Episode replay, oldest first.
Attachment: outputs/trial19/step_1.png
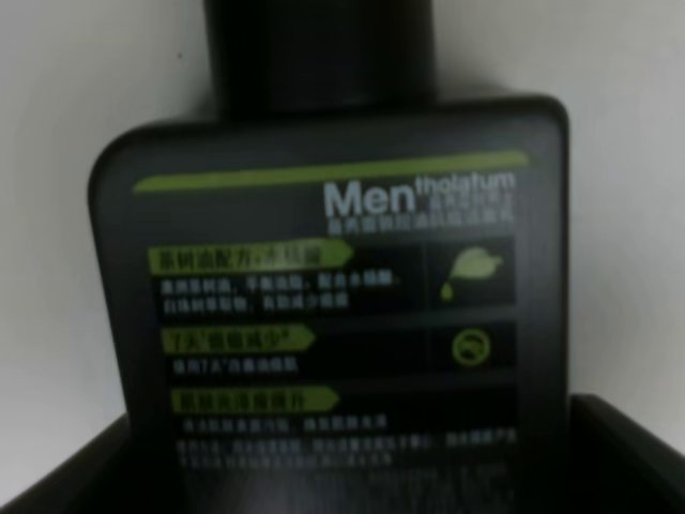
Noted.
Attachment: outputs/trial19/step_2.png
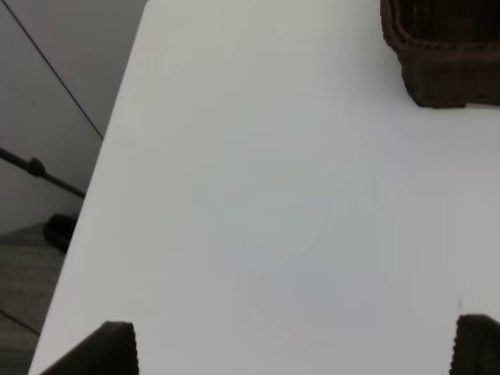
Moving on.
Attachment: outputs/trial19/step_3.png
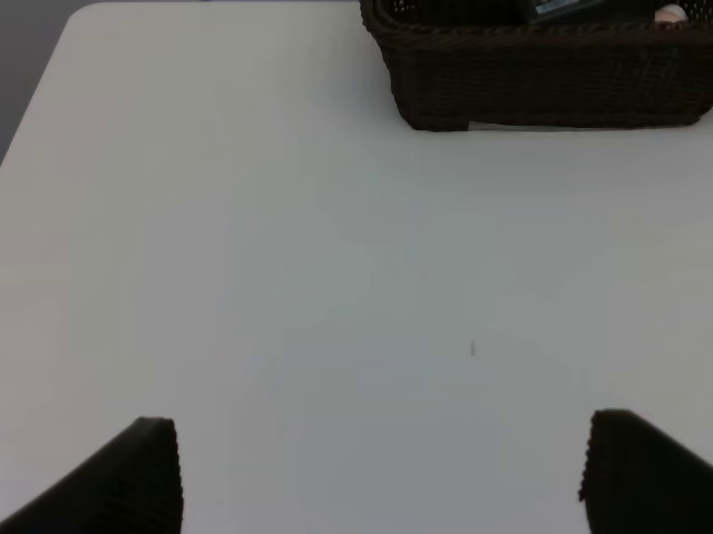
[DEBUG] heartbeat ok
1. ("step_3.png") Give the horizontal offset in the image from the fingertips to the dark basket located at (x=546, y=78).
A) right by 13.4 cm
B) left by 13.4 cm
A)
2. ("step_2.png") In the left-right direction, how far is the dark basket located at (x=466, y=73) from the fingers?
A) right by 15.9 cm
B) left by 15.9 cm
A)
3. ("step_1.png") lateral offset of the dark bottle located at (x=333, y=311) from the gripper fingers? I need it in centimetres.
Left by 0.5 cm.
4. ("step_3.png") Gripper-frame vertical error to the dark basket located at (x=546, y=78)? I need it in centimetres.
Up by 1.0 cm.
